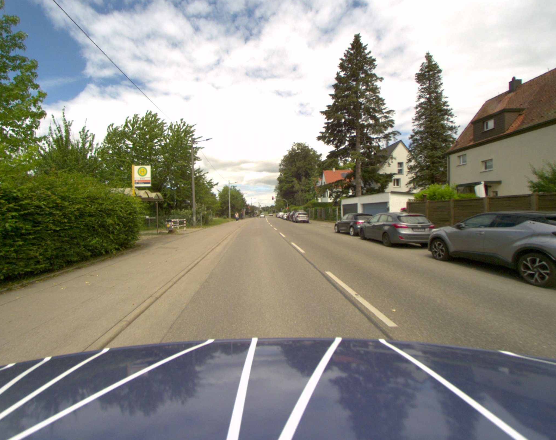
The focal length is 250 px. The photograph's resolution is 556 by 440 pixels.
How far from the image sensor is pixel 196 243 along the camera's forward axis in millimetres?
12535

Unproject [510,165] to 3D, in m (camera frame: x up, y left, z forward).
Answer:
(3.94, -16.61, 19.50)

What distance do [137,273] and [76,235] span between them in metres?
1.98

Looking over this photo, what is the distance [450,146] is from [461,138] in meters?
4.22

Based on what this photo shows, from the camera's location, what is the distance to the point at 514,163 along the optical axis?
1927 cm

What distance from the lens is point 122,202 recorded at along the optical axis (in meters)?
9.00

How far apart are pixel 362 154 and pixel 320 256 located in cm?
3052

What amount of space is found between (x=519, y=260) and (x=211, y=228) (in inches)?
841

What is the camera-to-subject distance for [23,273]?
4844mm

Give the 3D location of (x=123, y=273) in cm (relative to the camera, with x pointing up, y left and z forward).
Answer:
(-145, 422, 636)

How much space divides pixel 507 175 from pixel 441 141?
470 inches

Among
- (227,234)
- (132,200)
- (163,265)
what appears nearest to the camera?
(163,265)

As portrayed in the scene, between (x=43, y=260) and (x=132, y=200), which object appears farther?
(x=132, y=200)

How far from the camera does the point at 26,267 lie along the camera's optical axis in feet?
16.4

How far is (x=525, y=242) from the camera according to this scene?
575 cm

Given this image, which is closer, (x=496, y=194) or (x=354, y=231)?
(x=354, y=231)

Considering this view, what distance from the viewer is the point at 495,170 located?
20630mm

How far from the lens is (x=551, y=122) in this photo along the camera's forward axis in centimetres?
1678

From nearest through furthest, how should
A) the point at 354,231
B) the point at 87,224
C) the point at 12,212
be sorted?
the point at 12,212 → the point at 87,224 → the point at 354,231

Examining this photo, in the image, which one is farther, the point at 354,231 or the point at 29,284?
the point at 354,231

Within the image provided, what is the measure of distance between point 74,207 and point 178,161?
23.8 meters

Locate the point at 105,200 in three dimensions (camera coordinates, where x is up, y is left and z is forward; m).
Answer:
(0.67, 5.98, 7.97)

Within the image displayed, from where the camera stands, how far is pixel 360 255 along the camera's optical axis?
9.86 metres
